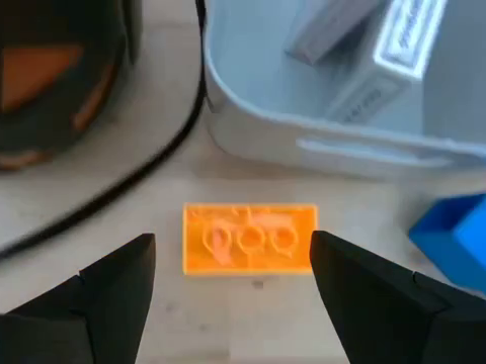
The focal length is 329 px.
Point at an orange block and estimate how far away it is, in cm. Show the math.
Position in the image: (249, 239)
Opposite edges: (249, 204), (249, 274)
Size in the image = 274 − 204 = 70 px
Actual size ≈ 3.3 cm
Depth = focal length × actual size ÷ size in the image = 329 × 3.3 ÷ 70 = 15.5 cm
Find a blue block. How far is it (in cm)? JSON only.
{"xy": [472, 241], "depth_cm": 14.9}
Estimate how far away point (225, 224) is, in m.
0.157
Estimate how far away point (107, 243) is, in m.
0.173
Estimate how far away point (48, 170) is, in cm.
17.7
